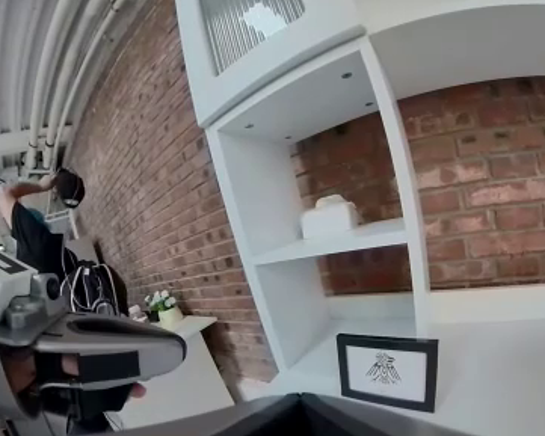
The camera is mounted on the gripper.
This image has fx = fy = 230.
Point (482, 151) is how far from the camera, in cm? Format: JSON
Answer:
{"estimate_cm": 40.1}
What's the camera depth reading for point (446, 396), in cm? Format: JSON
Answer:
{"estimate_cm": 21.0}
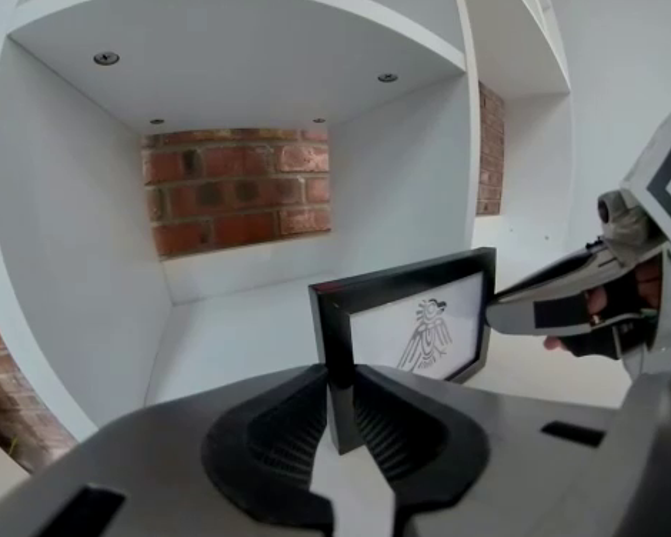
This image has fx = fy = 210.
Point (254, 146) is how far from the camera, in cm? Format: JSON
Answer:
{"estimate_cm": 33.0}
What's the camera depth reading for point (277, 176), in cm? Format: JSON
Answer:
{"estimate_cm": 36.6}
